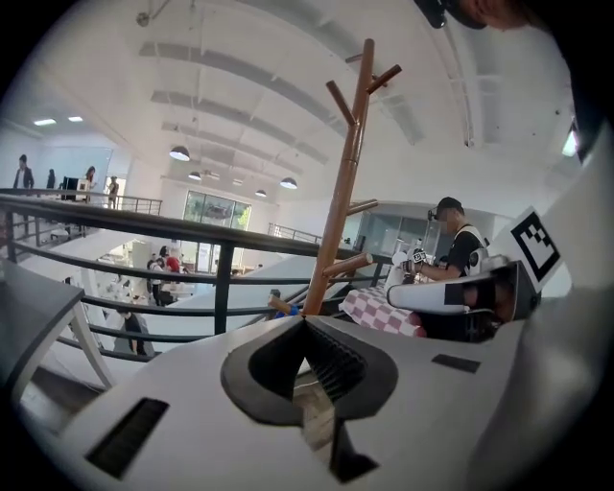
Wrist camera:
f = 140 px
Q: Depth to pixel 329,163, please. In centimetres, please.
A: 433.8
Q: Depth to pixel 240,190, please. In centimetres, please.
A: 592.1
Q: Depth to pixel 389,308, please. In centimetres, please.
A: 80.8
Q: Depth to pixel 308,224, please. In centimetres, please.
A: 511.2
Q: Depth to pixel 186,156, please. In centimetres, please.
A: 242.7
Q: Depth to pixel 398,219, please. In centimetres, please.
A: 417.1
